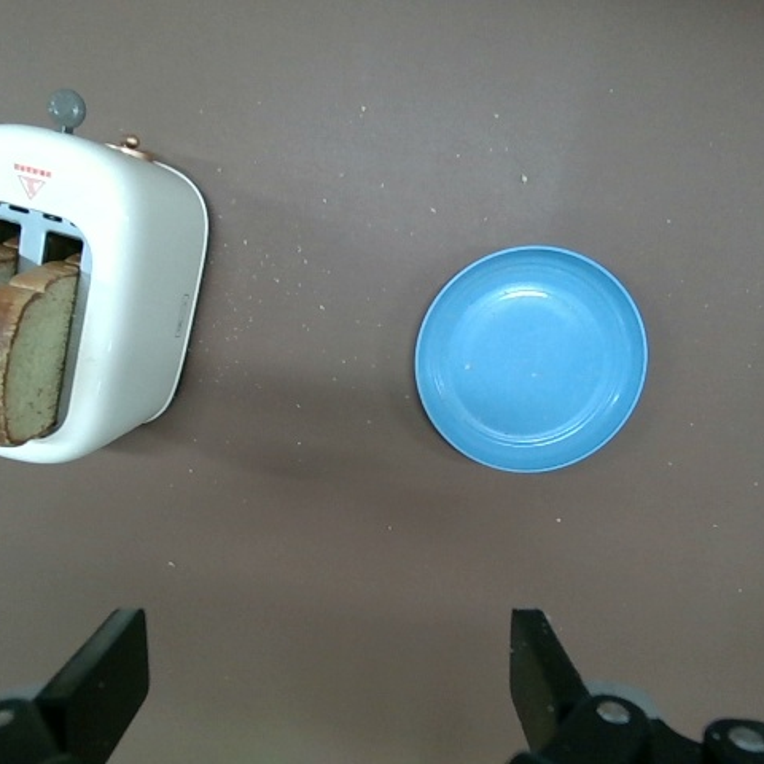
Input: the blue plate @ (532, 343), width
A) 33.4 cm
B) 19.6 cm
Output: B
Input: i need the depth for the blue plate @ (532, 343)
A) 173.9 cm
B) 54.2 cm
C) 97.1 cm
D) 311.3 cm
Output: B
